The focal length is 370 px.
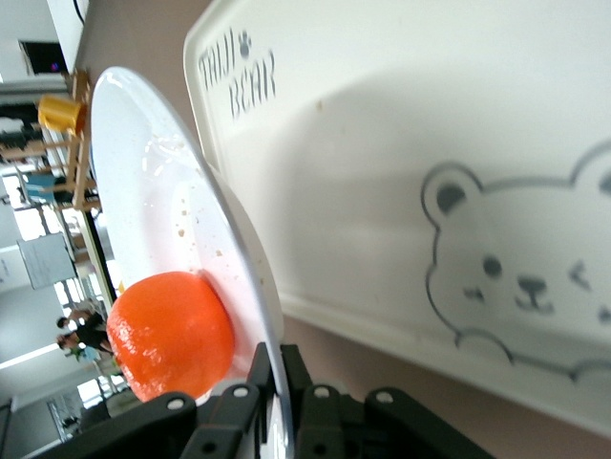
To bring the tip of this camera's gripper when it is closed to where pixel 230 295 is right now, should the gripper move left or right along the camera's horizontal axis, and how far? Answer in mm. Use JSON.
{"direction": "left", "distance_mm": 29}

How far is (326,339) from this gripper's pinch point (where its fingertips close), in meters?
0.15

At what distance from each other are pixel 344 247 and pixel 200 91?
23.6 centimetres

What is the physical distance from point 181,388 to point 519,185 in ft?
0.59

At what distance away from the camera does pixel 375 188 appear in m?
0.22

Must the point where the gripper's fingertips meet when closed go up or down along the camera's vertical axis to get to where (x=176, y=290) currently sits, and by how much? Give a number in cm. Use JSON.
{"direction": "up", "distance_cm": 2.8}

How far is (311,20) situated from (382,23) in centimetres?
5.8

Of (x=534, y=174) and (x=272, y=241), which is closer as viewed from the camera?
(x=534, y=174)

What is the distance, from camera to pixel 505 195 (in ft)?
0.53

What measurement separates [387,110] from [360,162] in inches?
1.43

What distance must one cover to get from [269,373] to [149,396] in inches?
3.37

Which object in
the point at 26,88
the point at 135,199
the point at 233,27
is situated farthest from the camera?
the point at 26,88

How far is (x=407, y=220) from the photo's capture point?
20.8 cm

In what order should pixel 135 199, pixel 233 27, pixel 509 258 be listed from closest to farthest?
pixel 509 258, pixel 135 199, pixel 233 27

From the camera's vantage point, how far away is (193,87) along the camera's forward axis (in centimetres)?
37.8

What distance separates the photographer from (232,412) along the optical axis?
0.10 meters

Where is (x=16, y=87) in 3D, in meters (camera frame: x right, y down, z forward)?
(-0.732, -0.360, 0.921)

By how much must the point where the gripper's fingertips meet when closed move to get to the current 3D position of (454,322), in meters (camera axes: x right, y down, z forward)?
(0.090, -0.010, 0.035)

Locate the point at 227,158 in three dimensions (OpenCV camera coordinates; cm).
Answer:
(-8.0, -7.2, 36.9)

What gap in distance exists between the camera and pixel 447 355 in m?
0.21

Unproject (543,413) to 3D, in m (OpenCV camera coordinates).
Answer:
(0.112, 0.086, 0.173)

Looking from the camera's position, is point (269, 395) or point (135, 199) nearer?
point (269, 395)

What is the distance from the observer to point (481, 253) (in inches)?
6.94

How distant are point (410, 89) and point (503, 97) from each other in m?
0.05

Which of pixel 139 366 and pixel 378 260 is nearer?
pixel 139 366

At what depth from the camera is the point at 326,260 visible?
28.0 cm

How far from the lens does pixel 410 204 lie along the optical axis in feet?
0.67
